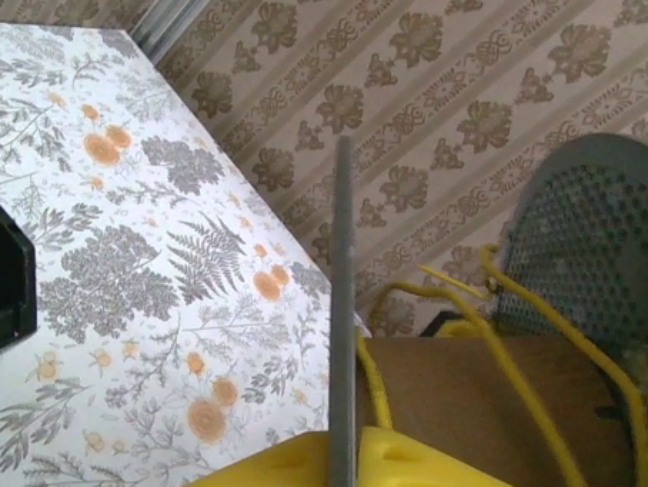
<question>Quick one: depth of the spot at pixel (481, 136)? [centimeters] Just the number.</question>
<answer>70.7</answer>
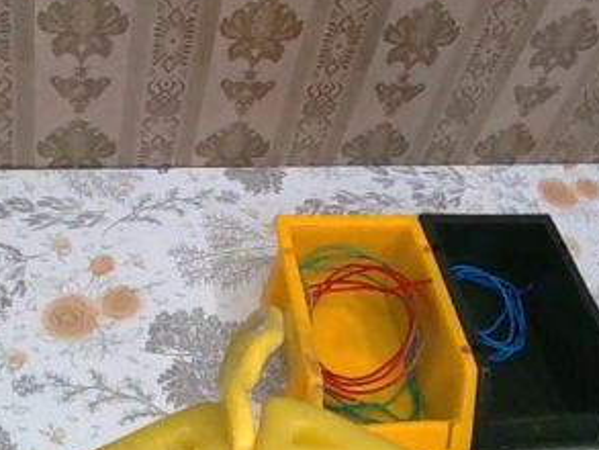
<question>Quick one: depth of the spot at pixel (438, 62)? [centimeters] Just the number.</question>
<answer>70.7</answer>
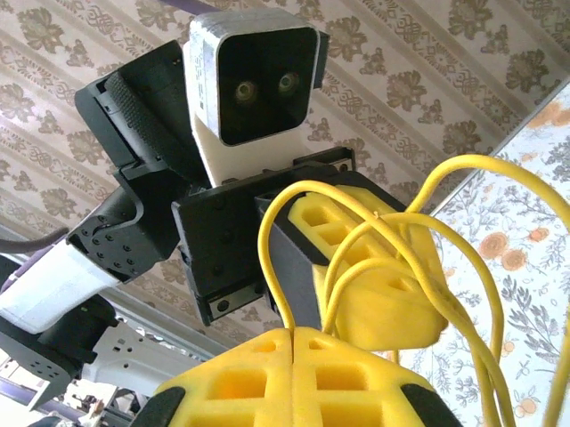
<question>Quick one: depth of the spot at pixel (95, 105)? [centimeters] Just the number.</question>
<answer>19.7</answer>
